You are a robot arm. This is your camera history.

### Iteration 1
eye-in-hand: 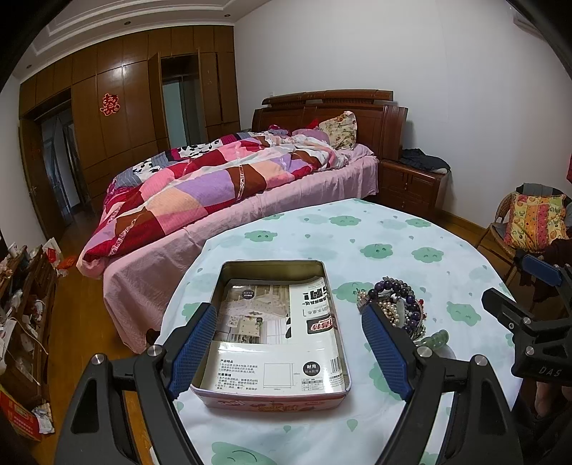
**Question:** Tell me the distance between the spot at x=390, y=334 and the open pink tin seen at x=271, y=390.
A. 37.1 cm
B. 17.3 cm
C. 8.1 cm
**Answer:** B

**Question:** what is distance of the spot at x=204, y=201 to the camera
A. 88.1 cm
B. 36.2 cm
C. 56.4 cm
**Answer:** A

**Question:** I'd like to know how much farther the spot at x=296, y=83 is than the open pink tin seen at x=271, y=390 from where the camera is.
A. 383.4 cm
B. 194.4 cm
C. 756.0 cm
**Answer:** B


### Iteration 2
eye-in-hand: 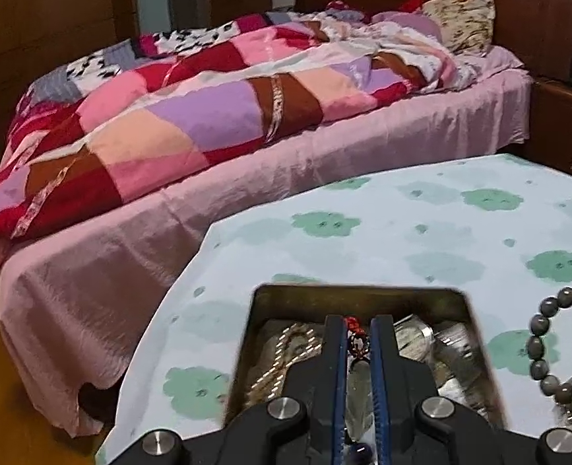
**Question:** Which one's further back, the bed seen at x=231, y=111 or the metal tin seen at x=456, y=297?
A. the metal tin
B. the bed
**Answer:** B

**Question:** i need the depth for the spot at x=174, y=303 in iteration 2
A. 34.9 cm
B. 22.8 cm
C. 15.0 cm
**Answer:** A

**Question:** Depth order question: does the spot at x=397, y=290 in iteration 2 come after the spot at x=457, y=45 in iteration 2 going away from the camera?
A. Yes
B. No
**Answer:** B

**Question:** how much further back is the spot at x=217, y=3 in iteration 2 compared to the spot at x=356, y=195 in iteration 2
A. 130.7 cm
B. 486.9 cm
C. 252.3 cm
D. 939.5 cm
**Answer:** C

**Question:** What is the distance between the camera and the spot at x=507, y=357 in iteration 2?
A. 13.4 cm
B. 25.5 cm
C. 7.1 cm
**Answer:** B

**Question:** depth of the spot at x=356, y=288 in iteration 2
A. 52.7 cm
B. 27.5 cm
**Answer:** B

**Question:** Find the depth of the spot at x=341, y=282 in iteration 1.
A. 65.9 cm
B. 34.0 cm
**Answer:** B

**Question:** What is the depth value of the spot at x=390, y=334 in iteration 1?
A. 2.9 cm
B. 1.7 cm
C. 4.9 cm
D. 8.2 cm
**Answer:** D

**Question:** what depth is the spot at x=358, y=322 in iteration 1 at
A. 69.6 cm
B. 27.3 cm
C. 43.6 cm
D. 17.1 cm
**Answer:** B

